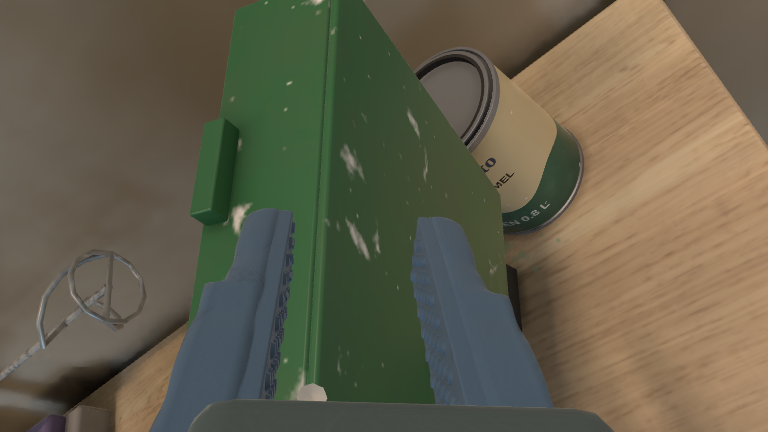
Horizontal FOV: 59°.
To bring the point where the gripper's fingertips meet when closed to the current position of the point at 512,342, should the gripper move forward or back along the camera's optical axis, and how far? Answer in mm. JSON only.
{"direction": "back", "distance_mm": 52}

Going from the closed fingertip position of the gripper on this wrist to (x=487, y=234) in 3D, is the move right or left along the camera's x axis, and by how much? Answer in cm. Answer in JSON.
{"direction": "right", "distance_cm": 6.7}

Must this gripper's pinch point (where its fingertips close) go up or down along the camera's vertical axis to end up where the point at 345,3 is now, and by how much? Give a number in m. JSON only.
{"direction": "up", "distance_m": 0.092}

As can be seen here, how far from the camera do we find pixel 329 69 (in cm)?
25.3

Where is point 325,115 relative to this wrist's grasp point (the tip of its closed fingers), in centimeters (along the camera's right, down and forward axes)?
(-1.3, -4.3, 7.5)

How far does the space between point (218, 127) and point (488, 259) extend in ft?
0.615

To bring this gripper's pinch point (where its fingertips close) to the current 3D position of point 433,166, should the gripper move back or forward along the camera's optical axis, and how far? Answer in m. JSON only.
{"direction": "forward", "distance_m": 0.162}

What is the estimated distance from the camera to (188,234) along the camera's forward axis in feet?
2.446

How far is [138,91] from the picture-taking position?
0.582 m

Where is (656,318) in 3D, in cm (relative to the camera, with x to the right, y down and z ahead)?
(18.3, 6.9, 45.6)

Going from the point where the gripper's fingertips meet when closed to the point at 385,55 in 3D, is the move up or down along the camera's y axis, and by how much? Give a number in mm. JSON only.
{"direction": "up", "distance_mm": 78}

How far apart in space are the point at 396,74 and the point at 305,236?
0.383 feet

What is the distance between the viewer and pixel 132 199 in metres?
0.686

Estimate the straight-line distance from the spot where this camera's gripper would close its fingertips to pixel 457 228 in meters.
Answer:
0.026

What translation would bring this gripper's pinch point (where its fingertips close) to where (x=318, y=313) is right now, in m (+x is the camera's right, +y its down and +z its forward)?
(-0.013, 0.023, 0.039)

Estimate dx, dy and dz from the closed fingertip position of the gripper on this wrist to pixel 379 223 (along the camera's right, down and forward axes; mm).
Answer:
(6, -4, 91)

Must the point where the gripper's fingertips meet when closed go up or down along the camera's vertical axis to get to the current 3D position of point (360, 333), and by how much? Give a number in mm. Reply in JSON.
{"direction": "down", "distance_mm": 32}

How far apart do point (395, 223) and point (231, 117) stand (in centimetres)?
7.7

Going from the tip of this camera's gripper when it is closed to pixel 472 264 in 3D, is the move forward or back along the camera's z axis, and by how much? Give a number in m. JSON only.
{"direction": "back", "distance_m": 0.022}

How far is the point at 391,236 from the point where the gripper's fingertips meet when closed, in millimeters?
99
